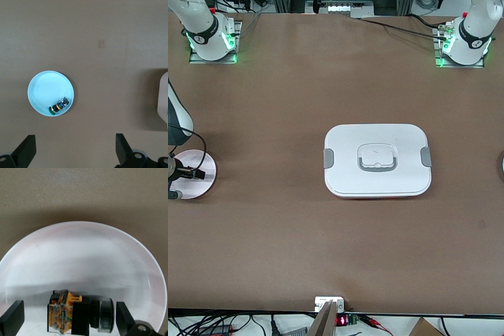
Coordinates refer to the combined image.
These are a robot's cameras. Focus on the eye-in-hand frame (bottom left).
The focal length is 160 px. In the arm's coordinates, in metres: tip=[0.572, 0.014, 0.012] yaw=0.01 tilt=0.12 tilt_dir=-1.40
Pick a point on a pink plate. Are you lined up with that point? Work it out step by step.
Pink plate: pixel (72, 255)
Going straight down, the gripper lands at: (71, 305)
Error right in the image ~ 0.002 m
Error up in the image ~ 0.049 m
Image right, in the arm's axes = (cos(yaw), sin(yaw)) = (cos(0.01), sin(0.01)) = (1.000, 0.010)
Image up, in the arm's axes = (-sin(yaw), cos(yaw)) = (-0.010, 1.000)
Move = error right * image right + error up * image up = 0.002 * (1.000, 0.010) + 0.049 * (-0.010, 1.000) = (0.002, 0.049) m
Target = tip + move = (0.572, 0.014) + (0.002, 0.049) = (0.574, 0.063) m
Distance to move = sqrt(0.002**2 + 0.049**2) = 0.049 m
Lined up (within 0.02 m)? 0.049 >= 0.02, so no
